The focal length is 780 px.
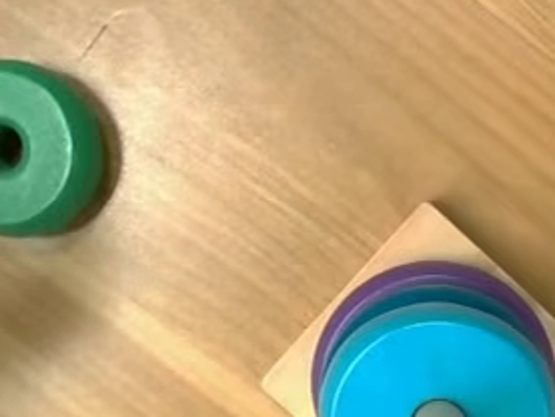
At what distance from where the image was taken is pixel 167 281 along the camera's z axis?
287 mm

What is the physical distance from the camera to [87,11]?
28.8 cm

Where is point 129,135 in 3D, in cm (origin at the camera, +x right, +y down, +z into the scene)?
(-5.0, -2.5, 28.7)

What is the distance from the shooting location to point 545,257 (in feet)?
0.863

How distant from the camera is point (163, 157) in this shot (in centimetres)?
28.5

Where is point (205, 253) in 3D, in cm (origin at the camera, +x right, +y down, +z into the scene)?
(-2.5, 1.6, 28.4)

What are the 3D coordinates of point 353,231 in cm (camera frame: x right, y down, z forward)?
(2.7, 0.8, 27.5)

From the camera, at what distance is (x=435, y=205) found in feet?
0.884

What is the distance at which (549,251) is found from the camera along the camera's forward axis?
0.263m

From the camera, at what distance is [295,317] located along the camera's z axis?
0.915 ft

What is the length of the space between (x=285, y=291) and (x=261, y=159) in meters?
0.047

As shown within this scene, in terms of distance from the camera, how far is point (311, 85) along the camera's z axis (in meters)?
0.276

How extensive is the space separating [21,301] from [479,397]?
0.178 m

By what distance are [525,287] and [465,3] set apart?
10.0cm

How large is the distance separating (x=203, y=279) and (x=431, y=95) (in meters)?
0.103

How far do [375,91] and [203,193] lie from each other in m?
0.070

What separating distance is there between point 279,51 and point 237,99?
0.022 meters

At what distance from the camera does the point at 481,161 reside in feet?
0.873

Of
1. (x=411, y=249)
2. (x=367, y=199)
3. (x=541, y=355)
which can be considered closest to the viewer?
(x=541, y=355)

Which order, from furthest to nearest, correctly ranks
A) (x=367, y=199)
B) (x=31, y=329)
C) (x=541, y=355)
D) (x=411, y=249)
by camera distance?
(x=31, y=329) → (x=367, y=199) → (x=411, y=249) → (x=541, y=355)

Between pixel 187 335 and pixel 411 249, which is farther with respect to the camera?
pixel 187 335

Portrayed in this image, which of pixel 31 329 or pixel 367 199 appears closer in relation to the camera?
pixel 367 199
